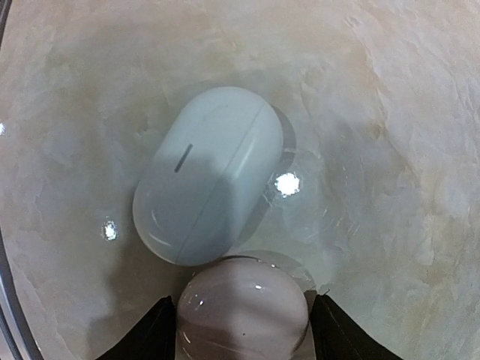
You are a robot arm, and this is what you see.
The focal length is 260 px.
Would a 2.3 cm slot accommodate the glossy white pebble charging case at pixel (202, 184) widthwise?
nope
